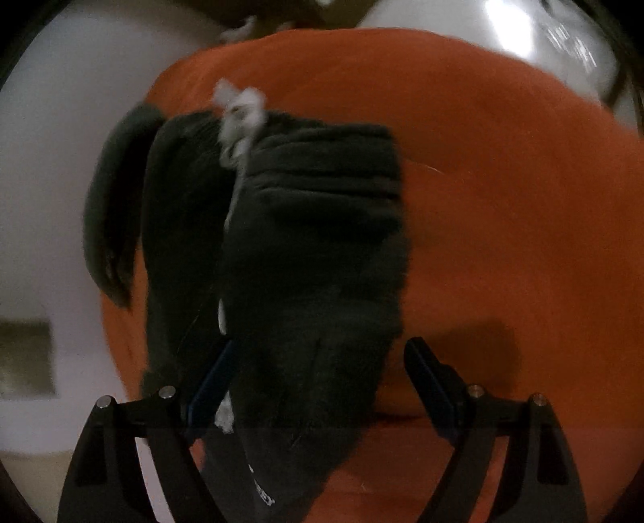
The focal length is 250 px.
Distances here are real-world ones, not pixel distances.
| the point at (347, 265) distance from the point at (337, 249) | 1 centimetre |
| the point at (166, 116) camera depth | 37 centimetres |
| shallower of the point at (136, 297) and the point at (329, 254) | The point at (329, 254) |
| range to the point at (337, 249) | 15 centimetres |
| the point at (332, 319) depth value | 14 centimetres |
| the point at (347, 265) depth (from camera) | 15 centimetres |
